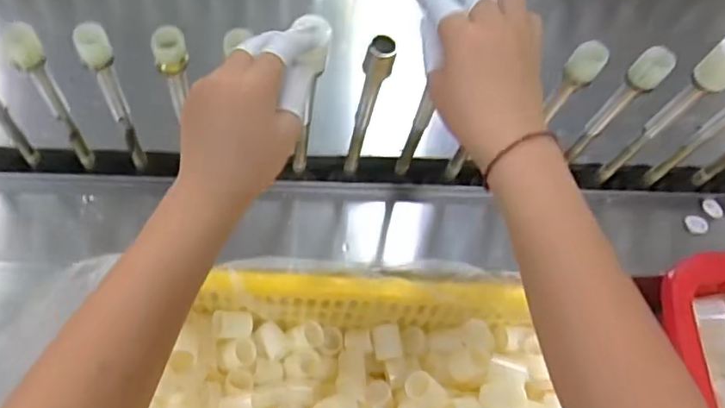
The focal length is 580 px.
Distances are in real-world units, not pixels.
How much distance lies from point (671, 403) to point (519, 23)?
239 mm

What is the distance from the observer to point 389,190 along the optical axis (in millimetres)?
583

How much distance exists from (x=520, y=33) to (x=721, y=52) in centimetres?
16.6

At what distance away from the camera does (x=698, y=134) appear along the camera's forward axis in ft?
1.758

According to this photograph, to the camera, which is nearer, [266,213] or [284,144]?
[284,144]

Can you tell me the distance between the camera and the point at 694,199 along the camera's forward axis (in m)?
0.653

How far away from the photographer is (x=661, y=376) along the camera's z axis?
0.315m

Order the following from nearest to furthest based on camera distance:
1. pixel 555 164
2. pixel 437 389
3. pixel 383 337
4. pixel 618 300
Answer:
pixel 618 300, pixel 555 164, pixel 437 389, pixel 383 337

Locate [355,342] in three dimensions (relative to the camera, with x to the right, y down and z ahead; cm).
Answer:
(-0.9, 14.5, 60.9)

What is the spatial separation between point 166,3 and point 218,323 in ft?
1.605

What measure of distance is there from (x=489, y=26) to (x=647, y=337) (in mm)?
207

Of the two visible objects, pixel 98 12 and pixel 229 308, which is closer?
pixel 229 308

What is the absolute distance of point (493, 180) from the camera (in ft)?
1.234

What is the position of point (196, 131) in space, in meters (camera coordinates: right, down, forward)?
(-0.101, -0.044, 0.344)

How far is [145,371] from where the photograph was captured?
309 mm

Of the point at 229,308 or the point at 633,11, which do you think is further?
the point at 633,11

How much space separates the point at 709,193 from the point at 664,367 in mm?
384

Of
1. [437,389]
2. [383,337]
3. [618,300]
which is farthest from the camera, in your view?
[383,337]

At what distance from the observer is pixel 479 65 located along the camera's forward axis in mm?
375

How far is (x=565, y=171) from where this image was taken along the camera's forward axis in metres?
0.374

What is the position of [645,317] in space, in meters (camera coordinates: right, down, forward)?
(0.155, 0.063, 0.337)

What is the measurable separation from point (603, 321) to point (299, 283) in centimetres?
27.0

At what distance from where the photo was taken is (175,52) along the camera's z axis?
0.398m
